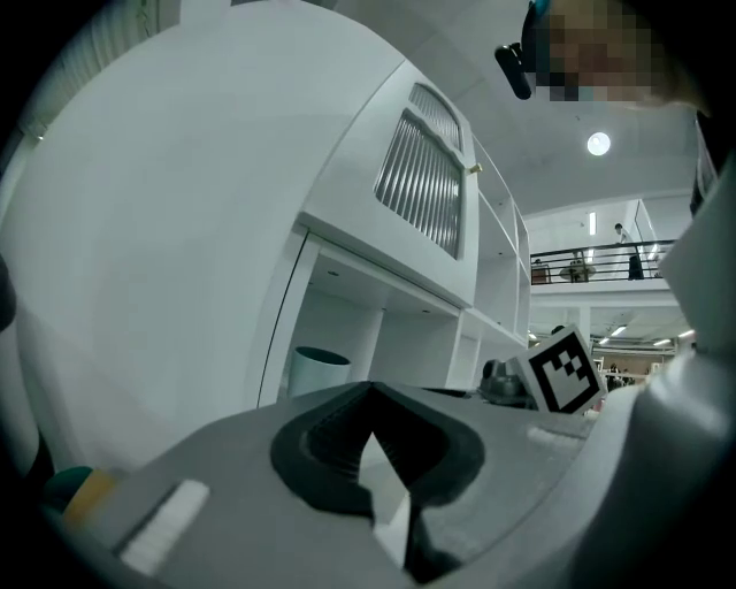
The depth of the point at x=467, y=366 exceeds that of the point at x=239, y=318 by sixty-two centimetres.
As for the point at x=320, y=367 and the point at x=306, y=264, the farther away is the point at x=320, y=367.
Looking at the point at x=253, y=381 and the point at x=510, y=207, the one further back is the point at x=510, y=207.
